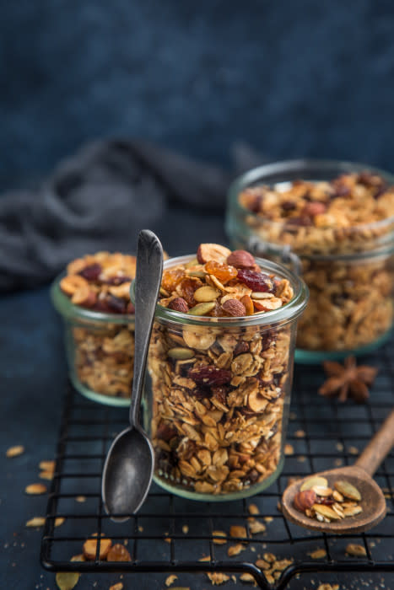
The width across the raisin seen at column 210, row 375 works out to 0.01 m.
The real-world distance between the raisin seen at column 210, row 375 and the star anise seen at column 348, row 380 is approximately 0.15 m.
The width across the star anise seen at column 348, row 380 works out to 0.03 m.
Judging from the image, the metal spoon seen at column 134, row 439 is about 0.14 m long.
